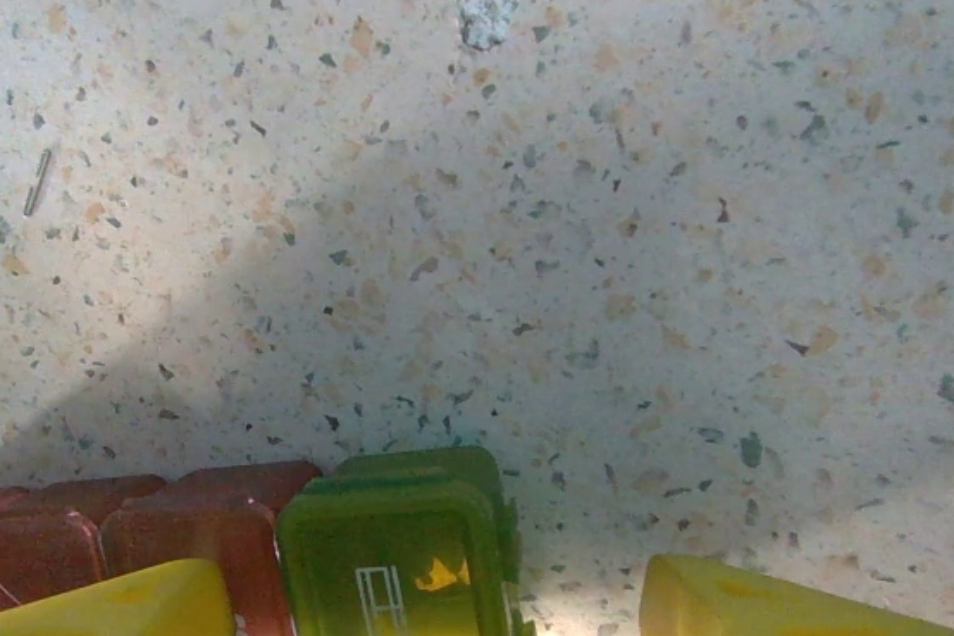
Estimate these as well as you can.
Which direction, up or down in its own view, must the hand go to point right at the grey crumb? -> Go up.
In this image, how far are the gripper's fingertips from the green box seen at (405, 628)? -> The green box is 9 mm away.
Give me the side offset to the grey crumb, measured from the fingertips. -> Probably 8 mm to the right.
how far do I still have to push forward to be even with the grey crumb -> Something like 39 mm.
